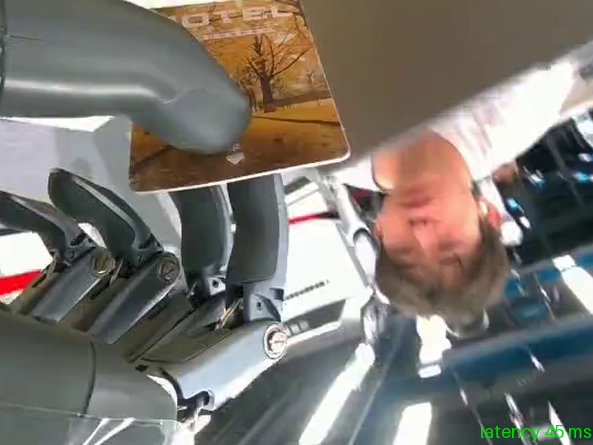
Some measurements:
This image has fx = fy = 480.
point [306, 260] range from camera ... 21 ft
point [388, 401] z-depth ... 14 ft
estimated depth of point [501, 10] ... 1 ft
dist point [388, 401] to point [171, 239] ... 11 ft
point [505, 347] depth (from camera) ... 13 ft
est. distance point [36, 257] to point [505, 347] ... 12 ft
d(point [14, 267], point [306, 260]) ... 13 ft
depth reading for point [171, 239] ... 5 ft
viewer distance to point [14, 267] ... 10 ft
